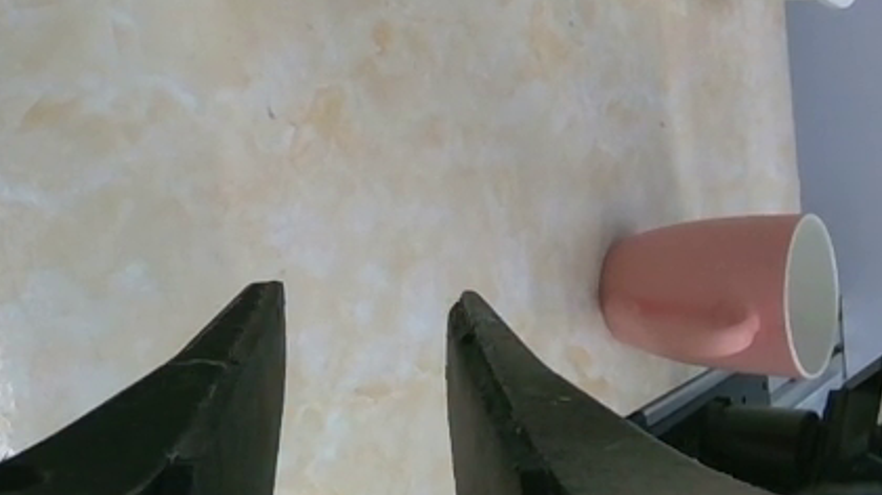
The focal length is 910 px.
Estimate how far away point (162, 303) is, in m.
0.29
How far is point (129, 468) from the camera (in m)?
0.08
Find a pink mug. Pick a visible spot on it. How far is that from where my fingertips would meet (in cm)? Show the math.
Where the fingertips would meet: pixel (359, 313), depth ≈ 14.9 cm
Pink mug: pixel (719, 290), depth ≈ 43.7 cm
Forward = object depth - fingertip depth = 43.7 - 14.9 = 28.8 cm
Right of the fingertips ≈ 17.4 cm
Down from the fingertips ≈ 2.7 cm
Distance = √(forward² + right² + down²) = √(28.8² + 17.4² + 2.7²) = 33.8 cm
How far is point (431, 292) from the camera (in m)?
0.39
